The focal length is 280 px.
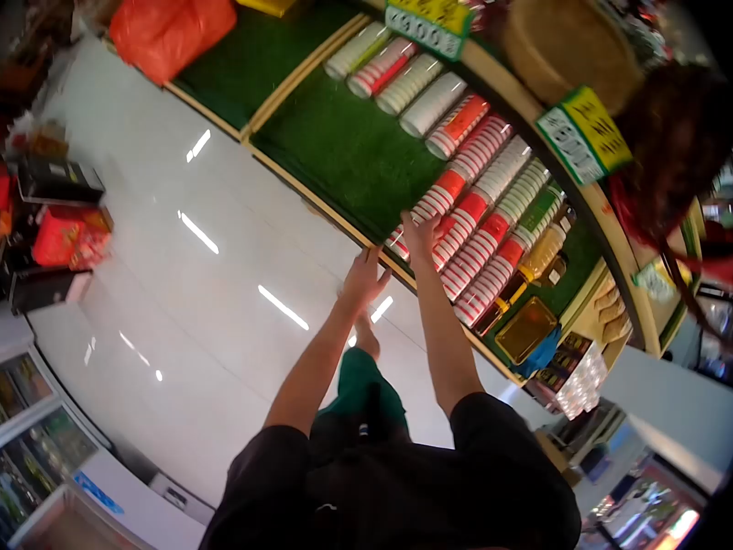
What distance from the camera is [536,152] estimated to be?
391mm

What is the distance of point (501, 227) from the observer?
0.70 m

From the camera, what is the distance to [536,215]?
0.69 meters

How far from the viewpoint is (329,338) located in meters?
0.48

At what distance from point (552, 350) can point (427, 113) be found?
0.84 metres

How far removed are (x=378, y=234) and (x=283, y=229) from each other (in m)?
1.36

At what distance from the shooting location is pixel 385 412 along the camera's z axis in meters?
0.61

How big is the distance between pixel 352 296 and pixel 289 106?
57.3 centimetres

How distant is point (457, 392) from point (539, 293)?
2.003 feet

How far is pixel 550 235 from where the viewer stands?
70.9 cm

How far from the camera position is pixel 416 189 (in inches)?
29.81

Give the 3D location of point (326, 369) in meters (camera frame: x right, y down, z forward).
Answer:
(-0.063, 0.153, 0.438)

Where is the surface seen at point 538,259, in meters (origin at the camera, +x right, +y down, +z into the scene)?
(0.511, -0.043, 0.723)

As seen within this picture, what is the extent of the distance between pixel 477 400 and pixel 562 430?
243.8 cm

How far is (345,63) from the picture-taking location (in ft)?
1.94

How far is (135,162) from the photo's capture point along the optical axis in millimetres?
1648

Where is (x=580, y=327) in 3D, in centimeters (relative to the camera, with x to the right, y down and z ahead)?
(95.9, 23.3, 97.1)
